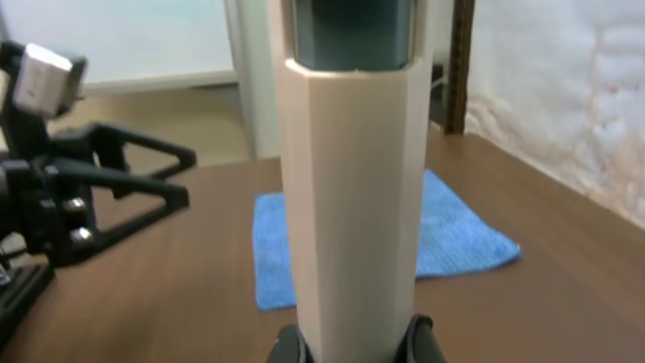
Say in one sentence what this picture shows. A tall, pale, faceted object with a dark upper section stands upright close to the camera, with a brown tabletop, a blue cloth and a black robotic gripper behind it.
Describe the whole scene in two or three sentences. A pale beige, faceted object with a dark section near its top fills the middle of the view, with black gripper fingertips at its lower end. Behind it, a blue cloth lies on a brown tabletop, and another black gripper reaches in from the left. The background is blurry, with a pale, patchy wall on the right and a whitish panel at the upper left.
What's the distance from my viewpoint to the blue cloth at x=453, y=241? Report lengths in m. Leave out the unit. 0.535
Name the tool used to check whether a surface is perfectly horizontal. A spirit level.
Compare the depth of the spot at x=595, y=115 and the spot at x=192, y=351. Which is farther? spot at x=595, y=115
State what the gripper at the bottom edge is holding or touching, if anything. It appears to be holding a tall, pale beige, faceted object.
